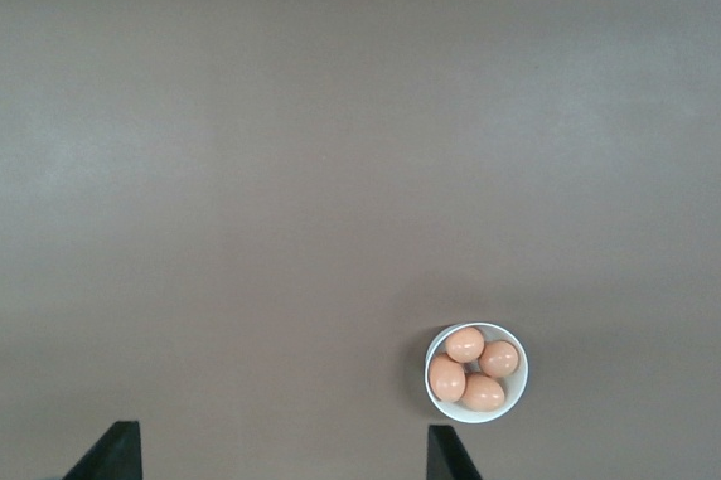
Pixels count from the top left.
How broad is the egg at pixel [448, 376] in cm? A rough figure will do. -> approximately 4 centimetres
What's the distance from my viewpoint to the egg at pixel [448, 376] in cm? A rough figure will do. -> approximately 55 centimetres
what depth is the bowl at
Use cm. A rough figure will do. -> approximately 56 centimetres
